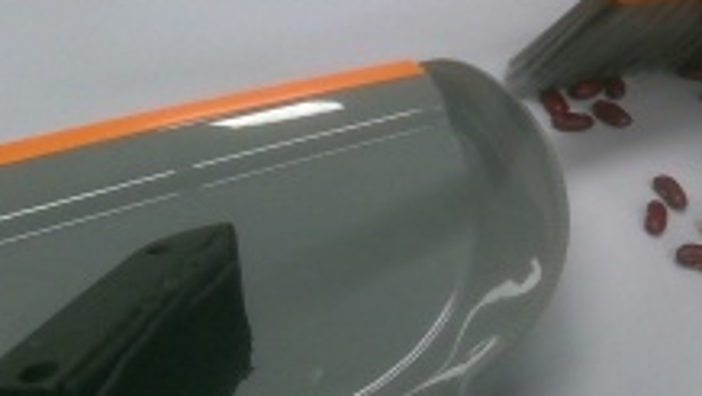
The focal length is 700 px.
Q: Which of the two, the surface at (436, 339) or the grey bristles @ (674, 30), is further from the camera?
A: the grey bristles @ (674, 30)
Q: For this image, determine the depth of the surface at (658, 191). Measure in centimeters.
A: roughly 22.6 centimeters
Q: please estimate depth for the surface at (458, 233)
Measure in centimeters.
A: roughly 21.0 centimeters
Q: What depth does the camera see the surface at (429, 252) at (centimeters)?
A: roughly 20.4 centimeters
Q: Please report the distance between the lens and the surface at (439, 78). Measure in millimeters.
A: roughly 254 millimeters
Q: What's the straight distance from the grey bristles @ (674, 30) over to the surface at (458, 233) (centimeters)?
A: roughly 12.5 centimeters
